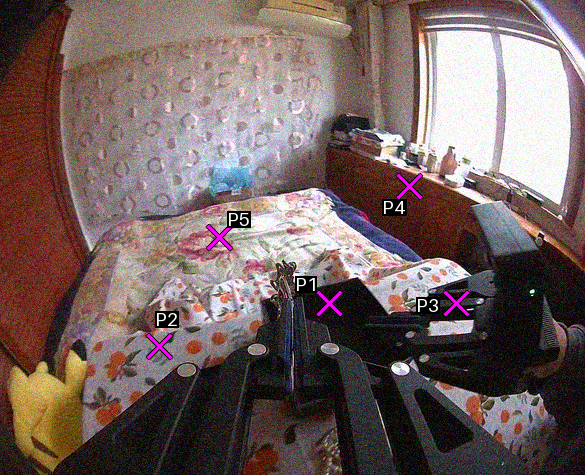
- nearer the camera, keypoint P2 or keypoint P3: keypoint P3
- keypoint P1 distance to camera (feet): 0.9
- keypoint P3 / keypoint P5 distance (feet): 3.3
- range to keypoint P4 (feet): 4.4
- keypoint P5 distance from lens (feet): 3.4
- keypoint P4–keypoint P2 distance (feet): 5.2
